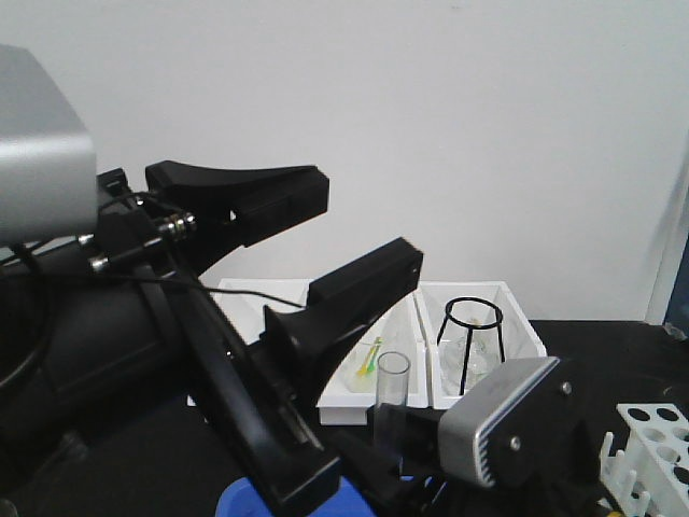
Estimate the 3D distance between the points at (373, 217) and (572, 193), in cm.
33.5
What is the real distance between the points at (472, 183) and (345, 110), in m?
0.238
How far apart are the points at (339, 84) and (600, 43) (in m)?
0.392
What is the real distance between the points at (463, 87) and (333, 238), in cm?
32.1
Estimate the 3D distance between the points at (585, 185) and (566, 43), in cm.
23.0
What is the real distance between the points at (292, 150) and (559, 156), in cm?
43.2
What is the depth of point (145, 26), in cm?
77.9
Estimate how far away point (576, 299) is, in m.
0.967
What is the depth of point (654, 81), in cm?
79.6
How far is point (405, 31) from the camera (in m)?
0.779
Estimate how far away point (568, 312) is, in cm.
98.1
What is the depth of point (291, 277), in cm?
93.9
